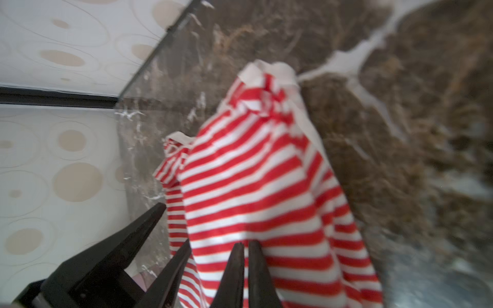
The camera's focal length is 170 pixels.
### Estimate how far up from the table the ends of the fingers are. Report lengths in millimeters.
42

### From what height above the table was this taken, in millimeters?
102

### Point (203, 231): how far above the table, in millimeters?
46

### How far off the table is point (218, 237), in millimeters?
43

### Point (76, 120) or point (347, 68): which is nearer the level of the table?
point (347, 68)

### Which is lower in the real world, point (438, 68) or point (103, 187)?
point (438, 68)

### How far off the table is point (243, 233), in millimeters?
40

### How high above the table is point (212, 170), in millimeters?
37

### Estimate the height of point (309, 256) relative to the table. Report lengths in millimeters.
36

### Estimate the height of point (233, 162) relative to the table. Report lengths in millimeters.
34

